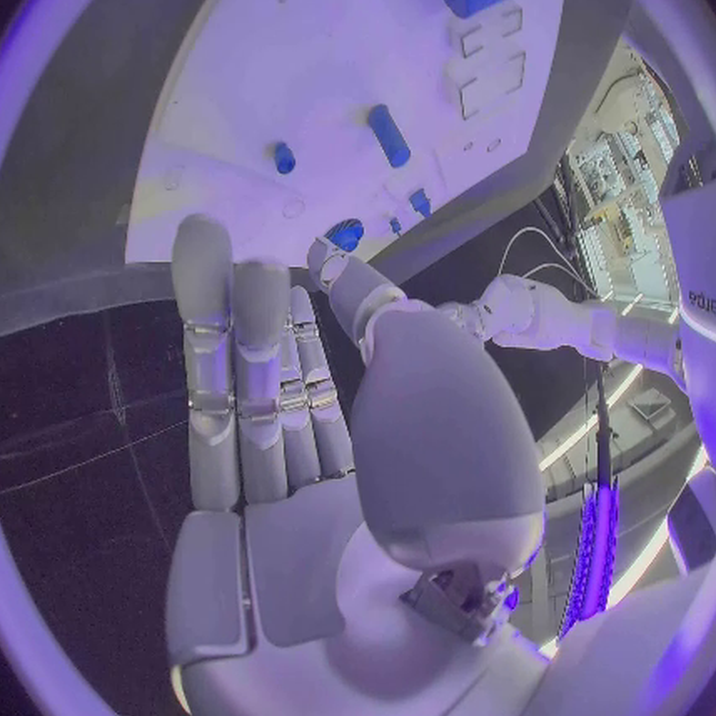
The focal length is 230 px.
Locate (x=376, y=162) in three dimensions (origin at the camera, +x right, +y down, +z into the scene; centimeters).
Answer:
(1.8, -15.6, 19.0)

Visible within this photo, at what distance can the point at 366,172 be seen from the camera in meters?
0.199

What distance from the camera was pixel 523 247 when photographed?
60.5cm

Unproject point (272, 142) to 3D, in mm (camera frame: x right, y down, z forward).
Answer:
(-60, -119, 121)

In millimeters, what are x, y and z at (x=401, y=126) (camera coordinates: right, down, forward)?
(38, -164, 155)

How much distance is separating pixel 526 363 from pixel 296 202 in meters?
1.014

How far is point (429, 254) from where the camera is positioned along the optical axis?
626 millimetres

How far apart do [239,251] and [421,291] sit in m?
0.666

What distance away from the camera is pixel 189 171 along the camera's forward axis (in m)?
0.104

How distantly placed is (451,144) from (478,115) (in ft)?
0.136

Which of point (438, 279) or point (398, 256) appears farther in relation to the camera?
point (438, 279)

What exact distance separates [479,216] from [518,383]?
64.6 cm

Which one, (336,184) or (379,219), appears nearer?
(336,184)

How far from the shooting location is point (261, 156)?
0.413ft

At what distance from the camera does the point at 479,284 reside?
0.685 m

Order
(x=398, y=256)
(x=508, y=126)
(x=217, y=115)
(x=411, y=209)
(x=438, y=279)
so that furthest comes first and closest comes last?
(x=438, y=279), (x=398, y=256), (x=411, y=209), (x=508, y=126), (x=217, y=115)

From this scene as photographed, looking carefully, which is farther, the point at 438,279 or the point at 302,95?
the point at 438,279

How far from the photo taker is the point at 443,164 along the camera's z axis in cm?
22.7

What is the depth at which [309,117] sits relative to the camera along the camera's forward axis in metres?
0.116

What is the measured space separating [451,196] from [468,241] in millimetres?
433

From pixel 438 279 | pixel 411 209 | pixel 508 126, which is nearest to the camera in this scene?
pixel 508 126

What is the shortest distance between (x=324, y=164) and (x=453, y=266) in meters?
0.668

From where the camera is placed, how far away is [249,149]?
11.6cm
